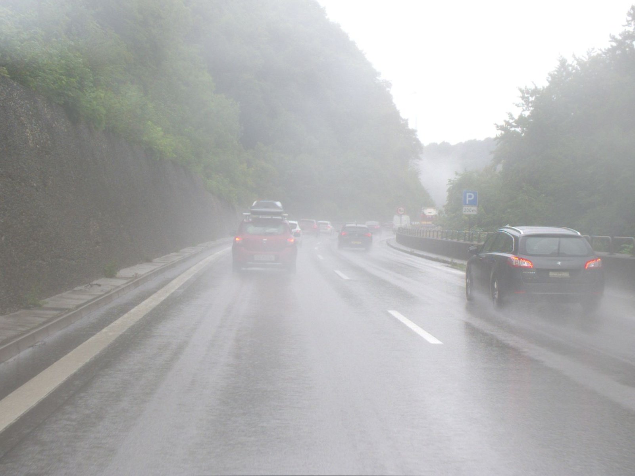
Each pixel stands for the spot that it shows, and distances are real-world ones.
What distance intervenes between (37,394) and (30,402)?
54 centimetres

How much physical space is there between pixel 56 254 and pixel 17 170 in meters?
1.91

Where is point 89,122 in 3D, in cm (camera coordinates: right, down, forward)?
(-534, -268, 3174)

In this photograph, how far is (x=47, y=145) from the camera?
24.3 meters

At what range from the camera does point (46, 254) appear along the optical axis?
2113 centimetres

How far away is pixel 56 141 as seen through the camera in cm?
2570

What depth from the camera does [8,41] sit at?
26.0 meters

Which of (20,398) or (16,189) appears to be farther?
(16,189)

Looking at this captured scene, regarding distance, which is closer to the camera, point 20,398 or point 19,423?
point 19,423

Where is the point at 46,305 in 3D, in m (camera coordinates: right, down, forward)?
(-3.91, 0.97, 19.56)

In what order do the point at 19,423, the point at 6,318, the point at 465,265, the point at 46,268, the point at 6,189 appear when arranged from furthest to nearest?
the point at 465,265 → the point at 46,268 → the point at 6,189 → the point at 6,318 → the point at 19,423

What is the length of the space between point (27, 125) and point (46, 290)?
179 inches

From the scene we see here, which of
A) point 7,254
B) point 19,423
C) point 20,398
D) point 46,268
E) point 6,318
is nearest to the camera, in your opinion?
point 19,423

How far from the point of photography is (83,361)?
13988 mm

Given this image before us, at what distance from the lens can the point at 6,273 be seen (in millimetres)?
17929

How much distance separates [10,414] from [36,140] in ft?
45.5

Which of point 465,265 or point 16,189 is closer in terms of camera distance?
point 16,189

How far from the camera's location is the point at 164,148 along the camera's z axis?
4983cm

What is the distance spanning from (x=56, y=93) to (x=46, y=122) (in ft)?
12.6

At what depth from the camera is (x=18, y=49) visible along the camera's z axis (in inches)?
1030

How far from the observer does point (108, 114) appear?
3473 centimetres

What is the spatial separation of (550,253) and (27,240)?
8.07 meters

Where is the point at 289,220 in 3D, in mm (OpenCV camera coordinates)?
(-719, -439, 35239)
